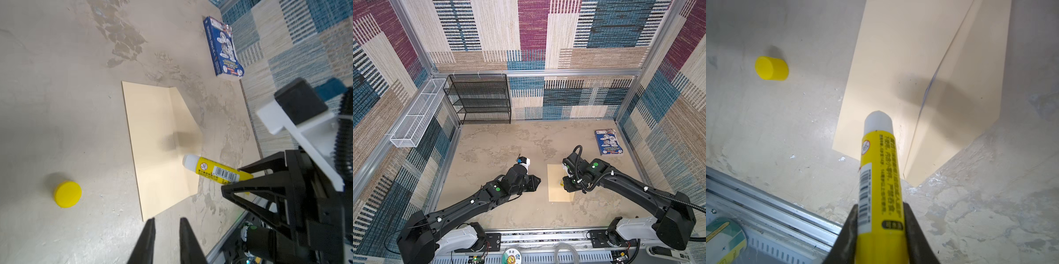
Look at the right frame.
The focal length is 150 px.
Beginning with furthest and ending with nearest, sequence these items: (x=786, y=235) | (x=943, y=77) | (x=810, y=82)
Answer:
(x=786, y=235) → (x=810, y=82) → (x=943, y=77)

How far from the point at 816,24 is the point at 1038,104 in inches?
10.07

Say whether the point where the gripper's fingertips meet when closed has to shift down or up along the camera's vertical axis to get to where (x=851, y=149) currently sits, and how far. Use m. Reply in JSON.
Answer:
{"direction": "up", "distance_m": 0.026}

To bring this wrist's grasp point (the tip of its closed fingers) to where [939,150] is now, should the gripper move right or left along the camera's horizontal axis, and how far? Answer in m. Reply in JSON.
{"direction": "right", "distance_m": 0.068}

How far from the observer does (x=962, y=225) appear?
0.672ft

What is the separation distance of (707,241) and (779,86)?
27.4 centimetres

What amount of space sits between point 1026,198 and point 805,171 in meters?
0.29

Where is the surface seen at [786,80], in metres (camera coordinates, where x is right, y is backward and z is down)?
(-0.129, -0.196, -0.064)

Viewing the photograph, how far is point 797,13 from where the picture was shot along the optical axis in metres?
0.17

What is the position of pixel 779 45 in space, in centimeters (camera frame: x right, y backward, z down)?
(-13.1, -18.6, -10.3)

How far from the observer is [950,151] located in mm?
164

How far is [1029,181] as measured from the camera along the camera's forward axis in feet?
0.58

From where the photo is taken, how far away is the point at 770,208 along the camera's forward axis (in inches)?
10.31

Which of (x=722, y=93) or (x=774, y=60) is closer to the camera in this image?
(x=774, y=60)

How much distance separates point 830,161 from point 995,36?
0.23m

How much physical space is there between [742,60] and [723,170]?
0.19m

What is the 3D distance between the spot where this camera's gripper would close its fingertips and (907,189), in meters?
0.12

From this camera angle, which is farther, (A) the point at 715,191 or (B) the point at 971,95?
(A) the point at 715,191

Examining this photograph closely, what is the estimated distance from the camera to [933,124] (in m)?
0.18

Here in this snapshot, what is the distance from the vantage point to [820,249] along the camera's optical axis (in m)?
0.27

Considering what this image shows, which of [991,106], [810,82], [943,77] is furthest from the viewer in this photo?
[810,82]

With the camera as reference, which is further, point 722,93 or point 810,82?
point 722,93

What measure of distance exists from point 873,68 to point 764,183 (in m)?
0.25

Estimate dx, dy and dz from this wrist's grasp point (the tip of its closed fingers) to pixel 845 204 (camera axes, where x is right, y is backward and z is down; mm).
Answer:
(-54, -135, 55)

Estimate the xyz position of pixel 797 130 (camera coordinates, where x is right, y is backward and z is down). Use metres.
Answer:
(-0.121, -0.212, -0.002)

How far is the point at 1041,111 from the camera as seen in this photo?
157 millimetres

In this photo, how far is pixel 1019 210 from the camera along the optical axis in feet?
0.61
